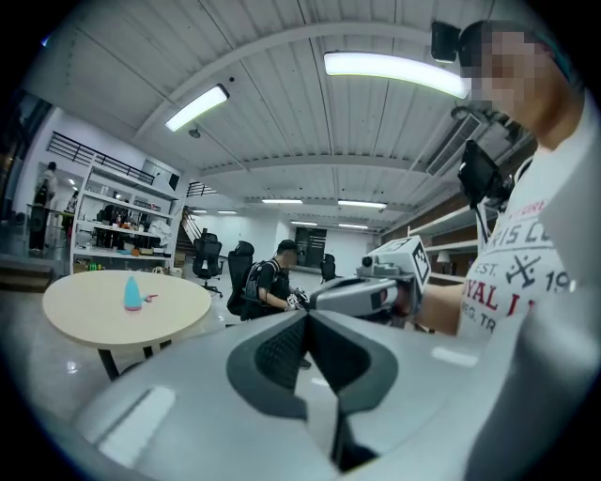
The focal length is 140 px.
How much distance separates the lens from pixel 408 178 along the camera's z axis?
2367 mm

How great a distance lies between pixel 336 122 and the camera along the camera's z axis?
155.3 cm

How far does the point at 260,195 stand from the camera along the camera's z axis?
462.1cm

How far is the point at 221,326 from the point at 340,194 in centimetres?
395.2

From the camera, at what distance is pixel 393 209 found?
3.69 m

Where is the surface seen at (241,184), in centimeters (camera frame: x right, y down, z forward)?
(-183.6, -165.9, 381.8)

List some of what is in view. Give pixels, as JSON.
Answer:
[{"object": "bottle", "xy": [132, 292]}]

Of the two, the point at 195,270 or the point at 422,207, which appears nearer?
the point at 195,270

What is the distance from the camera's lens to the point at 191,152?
2267 mm

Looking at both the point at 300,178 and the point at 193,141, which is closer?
the point at 193,141

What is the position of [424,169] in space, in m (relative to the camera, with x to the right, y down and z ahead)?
(2.034, -1.202, 1.805)

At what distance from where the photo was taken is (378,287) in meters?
0.14

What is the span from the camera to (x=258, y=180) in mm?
3522

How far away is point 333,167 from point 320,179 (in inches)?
23.45

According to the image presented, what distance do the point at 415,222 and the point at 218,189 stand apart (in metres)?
5.94

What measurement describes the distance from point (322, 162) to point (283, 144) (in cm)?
74.8

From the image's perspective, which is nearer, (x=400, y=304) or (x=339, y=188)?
(x=400, y=304)

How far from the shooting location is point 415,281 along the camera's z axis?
0.15 metres
